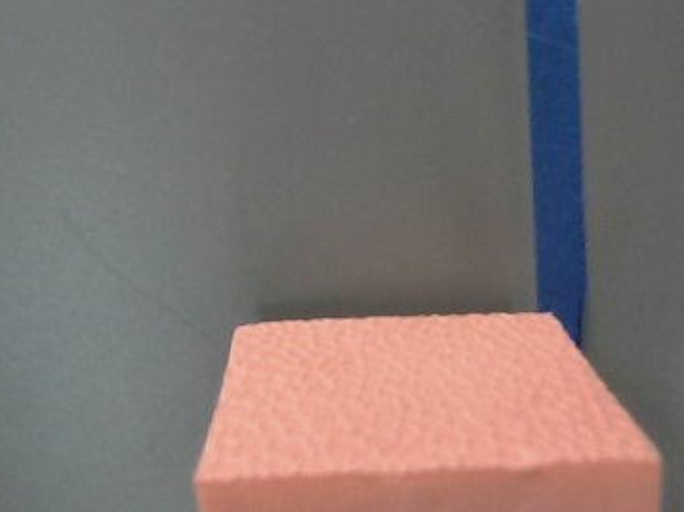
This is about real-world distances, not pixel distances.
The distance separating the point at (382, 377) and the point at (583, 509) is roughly 1.6 inches.
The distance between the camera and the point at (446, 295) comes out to 7.1 inches.
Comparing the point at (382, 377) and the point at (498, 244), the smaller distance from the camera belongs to the point at (382, 377).
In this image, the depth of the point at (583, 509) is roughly 4.8 inches.
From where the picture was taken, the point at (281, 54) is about 6.8 inches away.
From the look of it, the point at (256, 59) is 6.8 inches from the camera.
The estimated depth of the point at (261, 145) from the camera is 6.9 inches.
